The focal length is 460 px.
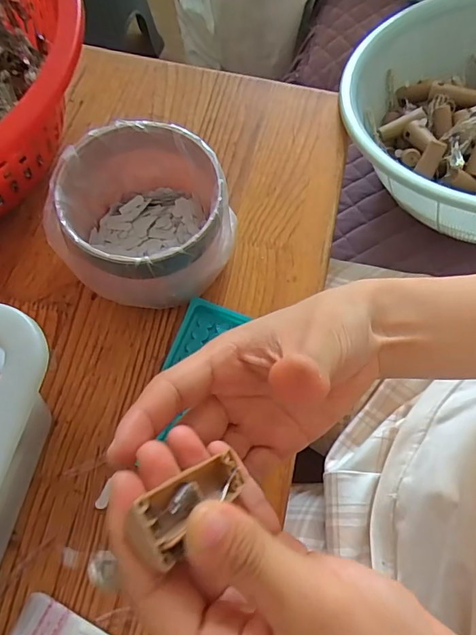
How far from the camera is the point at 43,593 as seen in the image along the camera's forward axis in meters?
0.290

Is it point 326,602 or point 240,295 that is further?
point 240,295

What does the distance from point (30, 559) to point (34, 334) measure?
0.549ft

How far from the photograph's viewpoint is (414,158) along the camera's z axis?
1.477 ft

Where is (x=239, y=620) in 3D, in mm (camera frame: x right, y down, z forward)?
(1, 93, 141)

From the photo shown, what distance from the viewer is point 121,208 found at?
1.263 ft

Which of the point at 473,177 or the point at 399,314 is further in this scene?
the point at 473,177

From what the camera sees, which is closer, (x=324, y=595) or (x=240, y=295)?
(x=324, y=595)

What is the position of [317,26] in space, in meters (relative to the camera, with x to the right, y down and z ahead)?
(0.118, -0.429, 0.674)

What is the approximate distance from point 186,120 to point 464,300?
0.317 m

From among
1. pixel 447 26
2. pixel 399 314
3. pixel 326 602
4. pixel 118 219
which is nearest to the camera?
pixel 326 602

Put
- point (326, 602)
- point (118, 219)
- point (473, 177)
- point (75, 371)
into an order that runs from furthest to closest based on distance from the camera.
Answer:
point (473, 177), point (118, 219), point (75, 371), point (326, 602)

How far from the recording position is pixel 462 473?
0.292 m

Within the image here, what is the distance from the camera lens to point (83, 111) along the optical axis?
42.8 centimetres

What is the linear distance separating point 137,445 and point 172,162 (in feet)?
0.854

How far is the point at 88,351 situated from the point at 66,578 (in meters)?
0.153

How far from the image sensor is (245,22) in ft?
2.337

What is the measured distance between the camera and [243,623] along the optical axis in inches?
5.52

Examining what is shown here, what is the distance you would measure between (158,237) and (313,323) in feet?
0.688

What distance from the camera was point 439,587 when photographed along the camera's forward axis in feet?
0.898

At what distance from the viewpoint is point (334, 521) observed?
0.334 meters

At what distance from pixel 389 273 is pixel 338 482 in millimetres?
213

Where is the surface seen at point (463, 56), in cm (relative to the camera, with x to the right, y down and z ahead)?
(25.5, -29.5, 51.6)
